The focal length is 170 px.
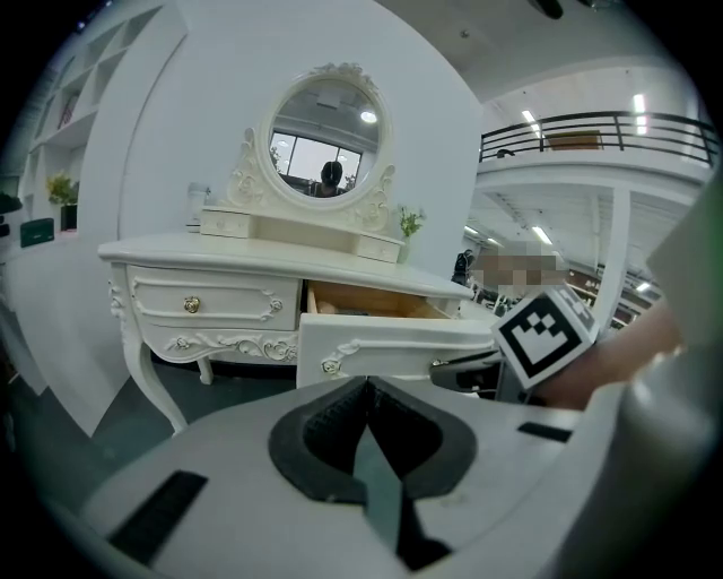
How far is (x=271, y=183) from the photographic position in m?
0.526

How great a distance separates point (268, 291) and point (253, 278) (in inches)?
1.44

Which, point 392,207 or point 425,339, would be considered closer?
point 425,339

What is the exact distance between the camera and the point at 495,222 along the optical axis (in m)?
3.755

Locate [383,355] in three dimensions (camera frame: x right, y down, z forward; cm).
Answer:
(2.6, 8.6, 21.4)

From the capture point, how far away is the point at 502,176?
6.960ft

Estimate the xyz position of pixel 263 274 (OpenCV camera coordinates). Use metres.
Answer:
(-0.184, -0.030, 0.285)

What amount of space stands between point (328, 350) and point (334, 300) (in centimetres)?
25.0

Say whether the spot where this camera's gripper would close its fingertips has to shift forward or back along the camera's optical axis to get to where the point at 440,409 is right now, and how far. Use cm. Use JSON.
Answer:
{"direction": "back", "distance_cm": 4.8}

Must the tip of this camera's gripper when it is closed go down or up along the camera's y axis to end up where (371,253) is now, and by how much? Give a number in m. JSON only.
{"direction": "up", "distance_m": 0.194}

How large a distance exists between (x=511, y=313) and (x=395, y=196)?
75.2 cm

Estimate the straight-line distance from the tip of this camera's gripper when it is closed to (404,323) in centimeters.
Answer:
12.1

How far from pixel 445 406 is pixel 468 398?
1.5 cm

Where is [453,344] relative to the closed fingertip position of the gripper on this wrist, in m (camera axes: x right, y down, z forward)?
(0.132, 0.031, 0.132)

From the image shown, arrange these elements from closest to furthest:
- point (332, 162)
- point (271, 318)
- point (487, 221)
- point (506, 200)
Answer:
point (271, 318) < point (332, 162) < point (506, 200) < point (487, 221)

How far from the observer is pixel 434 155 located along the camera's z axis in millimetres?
715

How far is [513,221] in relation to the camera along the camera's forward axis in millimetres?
3256

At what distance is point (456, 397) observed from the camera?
70 millimetres

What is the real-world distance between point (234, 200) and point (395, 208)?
2.146 ft

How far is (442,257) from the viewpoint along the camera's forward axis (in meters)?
0.948

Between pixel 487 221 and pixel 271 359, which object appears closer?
pixel 271 359

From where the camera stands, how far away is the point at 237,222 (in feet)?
1.472

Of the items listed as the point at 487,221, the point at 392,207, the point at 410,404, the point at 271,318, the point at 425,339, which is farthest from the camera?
the point at 487,221

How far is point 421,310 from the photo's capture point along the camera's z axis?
1.518 ft

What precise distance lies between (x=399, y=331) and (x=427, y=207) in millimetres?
812

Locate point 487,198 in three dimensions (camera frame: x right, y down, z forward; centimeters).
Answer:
(259.7, -194.4, 284.9)

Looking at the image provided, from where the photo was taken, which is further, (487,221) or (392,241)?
(487,221)
